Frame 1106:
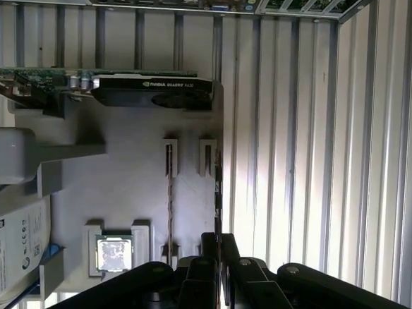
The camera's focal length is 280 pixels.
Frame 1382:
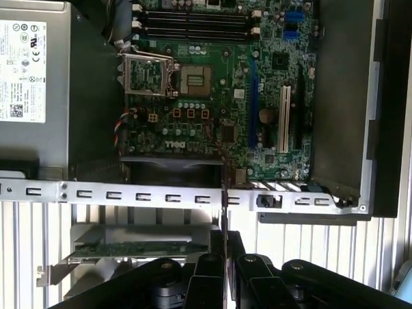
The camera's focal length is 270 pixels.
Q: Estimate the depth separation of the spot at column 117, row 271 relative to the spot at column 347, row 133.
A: 9.1 centimetres
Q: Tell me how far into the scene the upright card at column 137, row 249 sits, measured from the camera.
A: 31.6 centimetres
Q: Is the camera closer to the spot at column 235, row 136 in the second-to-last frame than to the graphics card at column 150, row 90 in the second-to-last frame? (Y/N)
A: N
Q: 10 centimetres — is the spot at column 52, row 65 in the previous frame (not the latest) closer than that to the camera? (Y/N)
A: N
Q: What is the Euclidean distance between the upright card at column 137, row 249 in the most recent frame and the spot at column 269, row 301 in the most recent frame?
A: 26.4 centimetres
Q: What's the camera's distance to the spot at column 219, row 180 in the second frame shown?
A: 22.0 centimetres
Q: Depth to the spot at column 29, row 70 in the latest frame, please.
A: 21.0 centimetres
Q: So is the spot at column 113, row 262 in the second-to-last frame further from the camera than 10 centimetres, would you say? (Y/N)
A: Y
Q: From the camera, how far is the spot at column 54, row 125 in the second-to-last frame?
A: 26.8 centimetres
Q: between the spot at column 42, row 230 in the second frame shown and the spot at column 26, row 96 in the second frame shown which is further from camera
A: The spot at column 42, row 230 in the second frame shown
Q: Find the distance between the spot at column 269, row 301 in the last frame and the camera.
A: 8.1 centimetres
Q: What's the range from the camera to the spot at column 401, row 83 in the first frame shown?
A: 29.1 centimetres
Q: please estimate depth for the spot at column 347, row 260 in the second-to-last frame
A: 29.9 centimetres
